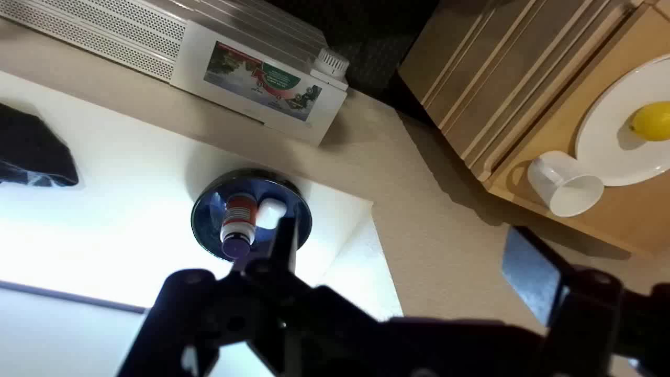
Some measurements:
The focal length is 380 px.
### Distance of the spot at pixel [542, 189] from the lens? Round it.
roughly 70 cm

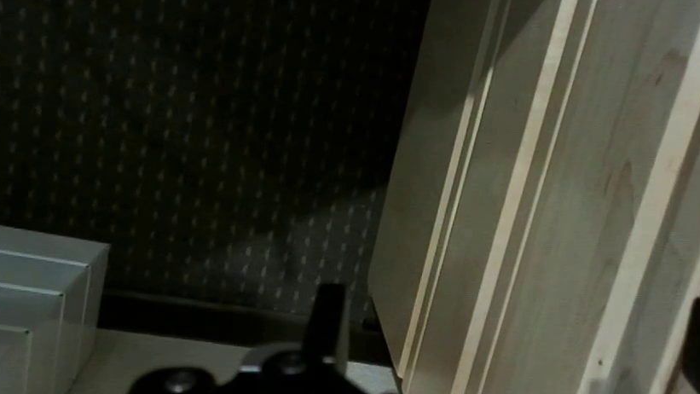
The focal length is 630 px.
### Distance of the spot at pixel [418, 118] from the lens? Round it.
roughly 71 cm

